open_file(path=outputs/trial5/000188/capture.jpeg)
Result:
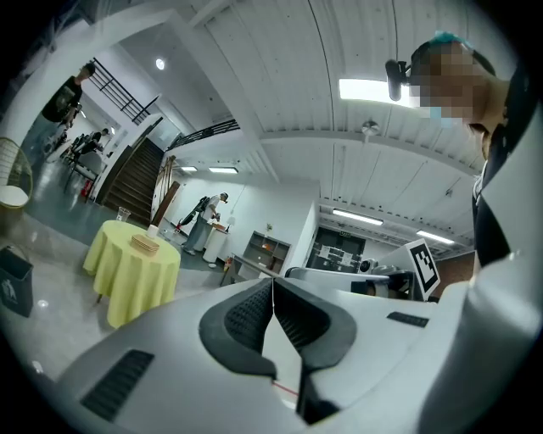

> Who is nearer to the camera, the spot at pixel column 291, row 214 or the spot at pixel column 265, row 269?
The spot at pixel column 265, row 269
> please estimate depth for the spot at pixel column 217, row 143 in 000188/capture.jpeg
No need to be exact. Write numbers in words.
Two hundred sixty-five centimetres
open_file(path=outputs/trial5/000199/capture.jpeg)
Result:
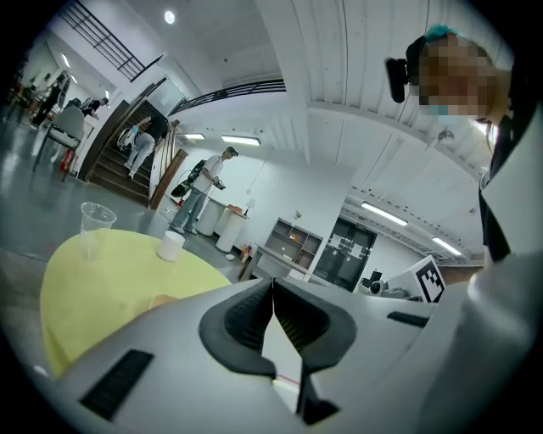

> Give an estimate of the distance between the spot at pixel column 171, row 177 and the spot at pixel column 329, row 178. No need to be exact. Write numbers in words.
Three hundred six centimetres
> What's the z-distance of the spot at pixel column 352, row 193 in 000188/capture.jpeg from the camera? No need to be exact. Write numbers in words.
Two hundred sixty centimetres
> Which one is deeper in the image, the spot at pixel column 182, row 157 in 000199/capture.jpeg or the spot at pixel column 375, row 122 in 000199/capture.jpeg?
The spot at pixel column 182, row 157 in 000199/capture.jpeg
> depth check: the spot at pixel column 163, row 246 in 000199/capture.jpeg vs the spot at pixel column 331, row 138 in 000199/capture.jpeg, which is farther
The spot at pixel column 331, row 138 in 000199/capture.jpeg
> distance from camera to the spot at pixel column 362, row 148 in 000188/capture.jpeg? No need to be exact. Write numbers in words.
One hundred fifty-five centimetres
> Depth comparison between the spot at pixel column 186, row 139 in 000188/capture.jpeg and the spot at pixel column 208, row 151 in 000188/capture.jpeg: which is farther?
The spot at pixel column 186, row 139 in 000188/capture.jpeg
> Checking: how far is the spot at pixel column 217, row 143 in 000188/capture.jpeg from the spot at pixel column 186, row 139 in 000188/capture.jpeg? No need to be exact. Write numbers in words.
Three hundred forty-five centimetres
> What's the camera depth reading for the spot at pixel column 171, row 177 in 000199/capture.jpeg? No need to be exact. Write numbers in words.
Two hundred two centimetres
